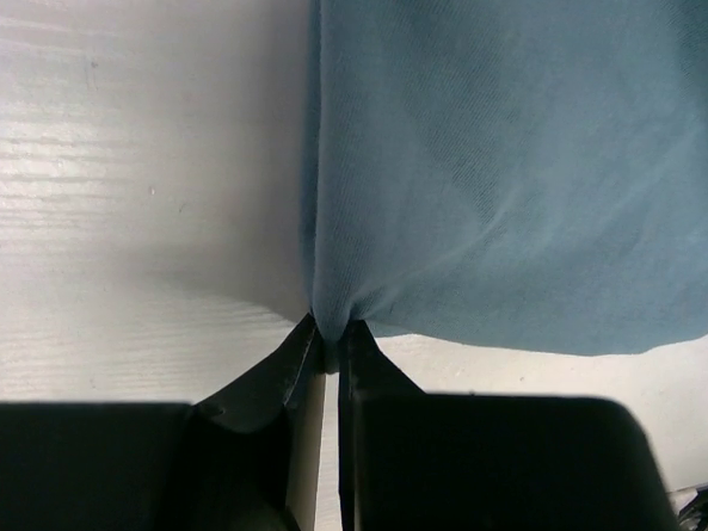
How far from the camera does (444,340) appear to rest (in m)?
0.175

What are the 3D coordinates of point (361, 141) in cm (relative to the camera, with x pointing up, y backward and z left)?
(3.1, -11.6, -0.2)

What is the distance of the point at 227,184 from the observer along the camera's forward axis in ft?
0.374

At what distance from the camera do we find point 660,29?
12.2 centimetres

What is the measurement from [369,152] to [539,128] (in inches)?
1.93

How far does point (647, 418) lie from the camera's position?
279 mm

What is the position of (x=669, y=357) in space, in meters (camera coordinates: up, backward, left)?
(-0.048, -0.240, -0.163)

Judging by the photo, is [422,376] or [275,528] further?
[422,376]

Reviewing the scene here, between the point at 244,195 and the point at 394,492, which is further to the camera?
the point at 244,195

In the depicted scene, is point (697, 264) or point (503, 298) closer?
point (503, 298)

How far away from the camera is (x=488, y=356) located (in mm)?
190

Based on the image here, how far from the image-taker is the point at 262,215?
122 millimetres

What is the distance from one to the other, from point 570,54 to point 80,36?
112mm

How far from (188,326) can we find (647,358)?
0.220 m

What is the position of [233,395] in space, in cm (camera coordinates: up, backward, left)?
(-2.3, -8.1, 2.1)

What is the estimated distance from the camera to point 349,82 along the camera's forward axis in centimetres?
10.7

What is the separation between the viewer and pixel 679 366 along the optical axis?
251 millimetres

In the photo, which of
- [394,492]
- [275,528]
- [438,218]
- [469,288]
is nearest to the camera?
[394,492]

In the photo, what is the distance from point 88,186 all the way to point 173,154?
2.0 cm

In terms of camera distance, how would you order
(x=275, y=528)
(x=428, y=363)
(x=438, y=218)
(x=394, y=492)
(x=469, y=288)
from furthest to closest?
(x=428, y=363)
(x=469, y=288)
(x=438, y=218)
(x=275, y=528)
(x=394, y=492)

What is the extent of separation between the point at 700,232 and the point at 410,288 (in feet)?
0.394

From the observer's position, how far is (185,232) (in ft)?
0.387

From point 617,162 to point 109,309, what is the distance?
0.511 ft
